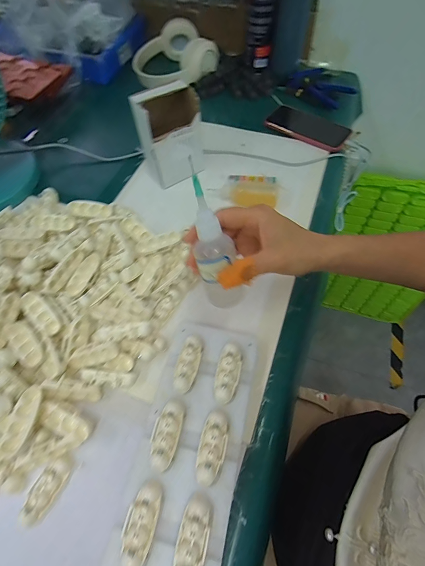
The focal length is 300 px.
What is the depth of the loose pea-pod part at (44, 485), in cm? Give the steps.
Edge pixels: (70, 454), (23, 524)
True span across the line of sight ≈ 8.3 cm
Span in the image = sqrt((70 - 23)^2 + (524 - 454)^2) = 84 px
Distance from the camera = focal length * true span / span in the image = 300 * 8.3 / 84 = 29.6 cm
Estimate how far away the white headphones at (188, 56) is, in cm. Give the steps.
Edge pixels: (142, 85), (198, 32)
True span across the line of sight ≈ 17.6 cm
Span in the image = sqrt((198 - 142)^2 + (85 - 32)^2) = 77 px
Distance from the camera = focal length * true span / span in the image = 300 * 17.6 / 77 = 68.6 cm
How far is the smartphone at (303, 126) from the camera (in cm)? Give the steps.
Edge pixels: (270, 114), (344, 143)
True span across the line of sight ≈ 15.6 cm
Span in the image = sqrt((344 - 270)^2 + (143 - 114)^2) = 79 px
Distance from the camera = focal length * true span / span in the image = 300 * 15.6 / 79 = 59.2 cm
